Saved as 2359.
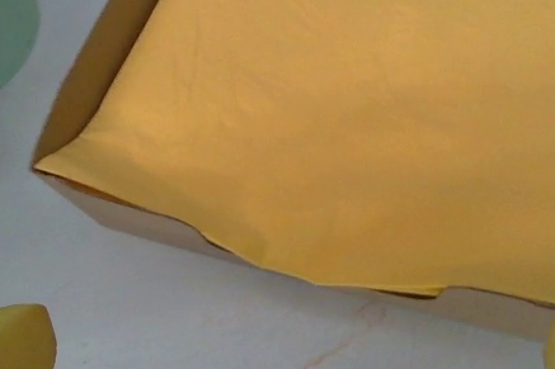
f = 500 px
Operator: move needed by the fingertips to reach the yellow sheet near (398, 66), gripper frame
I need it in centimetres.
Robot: right 3.8, up 1.6, forward 12.0
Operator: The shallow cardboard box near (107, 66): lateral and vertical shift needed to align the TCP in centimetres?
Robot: left 7.8, up 1.4
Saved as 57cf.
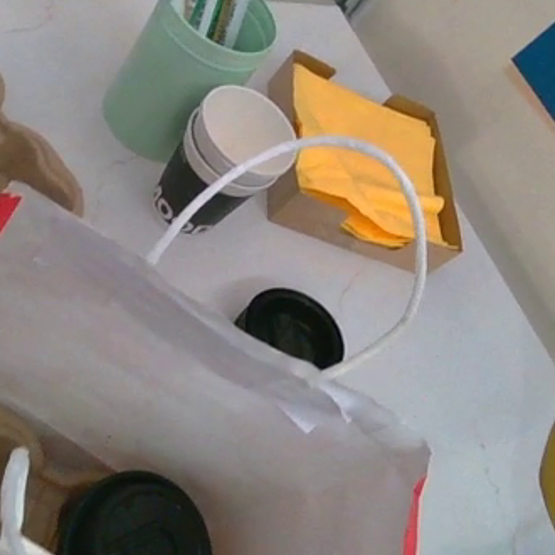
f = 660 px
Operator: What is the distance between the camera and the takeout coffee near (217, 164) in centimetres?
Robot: 51.0
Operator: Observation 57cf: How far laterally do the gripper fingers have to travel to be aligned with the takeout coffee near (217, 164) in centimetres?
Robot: right 1.0
